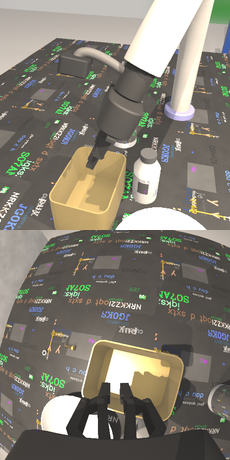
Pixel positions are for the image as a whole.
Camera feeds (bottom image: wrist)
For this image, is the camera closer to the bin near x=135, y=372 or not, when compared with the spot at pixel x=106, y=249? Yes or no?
Yes.
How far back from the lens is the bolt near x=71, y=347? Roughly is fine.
It's roughly 11 inches from the lens.
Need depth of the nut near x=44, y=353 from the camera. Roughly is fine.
It's 12 inches away.
